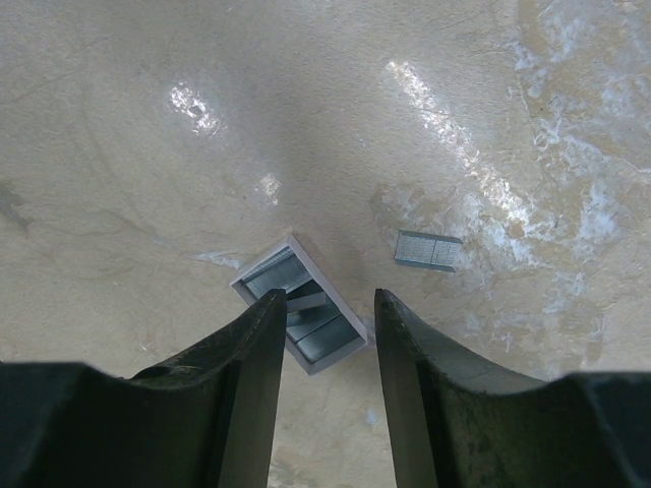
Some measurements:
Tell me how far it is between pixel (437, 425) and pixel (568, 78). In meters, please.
About 0.135 m
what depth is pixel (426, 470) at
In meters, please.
About 0.073 m
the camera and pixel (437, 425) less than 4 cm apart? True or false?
False
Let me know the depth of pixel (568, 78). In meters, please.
About 0.140 m
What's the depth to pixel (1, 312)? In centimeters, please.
About 17.9 cm
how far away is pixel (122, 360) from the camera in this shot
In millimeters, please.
About 186 mm
